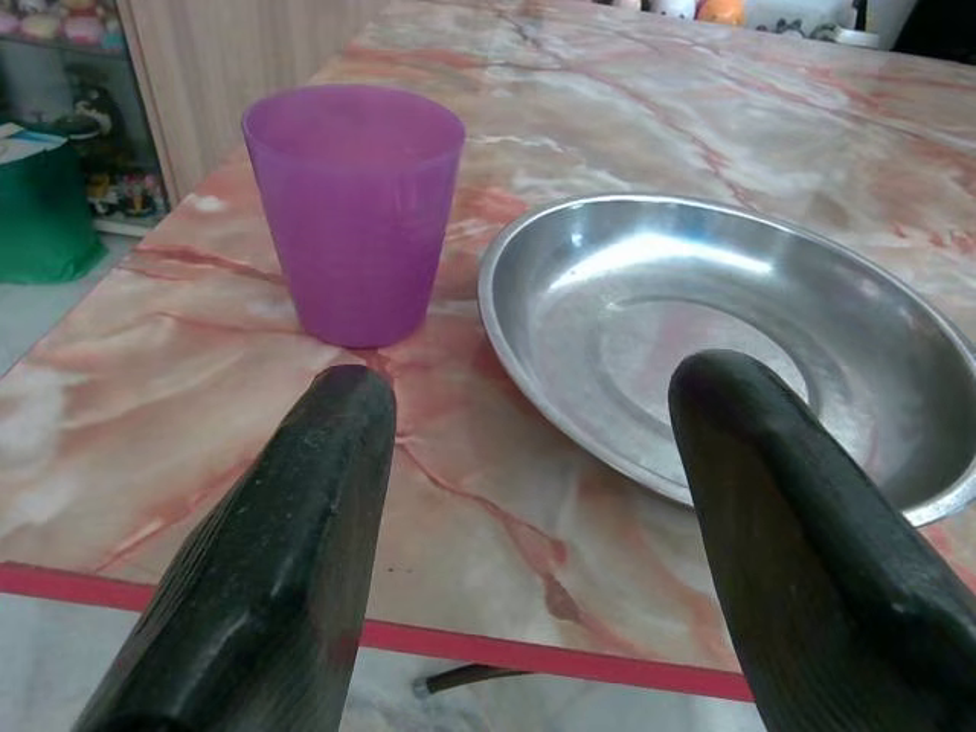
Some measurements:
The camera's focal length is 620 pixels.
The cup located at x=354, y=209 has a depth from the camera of 19.7 centimeters.
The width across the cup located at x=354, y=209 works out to 6.2 centimeters.
